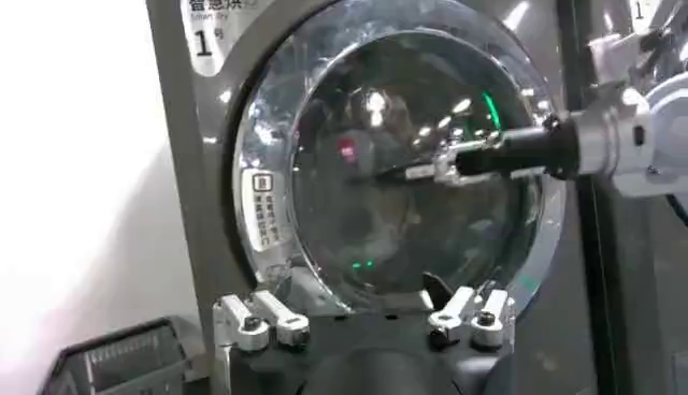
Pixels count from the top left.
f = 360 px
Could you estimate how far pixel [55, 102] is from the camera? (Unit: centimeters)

100.5 cm

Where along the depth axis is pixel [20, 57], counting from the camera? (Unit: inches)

38.2 in

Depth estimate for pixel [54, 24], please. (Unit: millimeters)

1009 mm

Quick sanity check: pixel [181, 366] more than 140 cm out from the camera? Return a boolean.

false

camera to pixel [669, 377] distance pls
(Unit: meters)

0.628 m

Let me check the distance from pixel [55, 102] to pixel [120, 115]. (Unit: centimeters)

16.1 cm

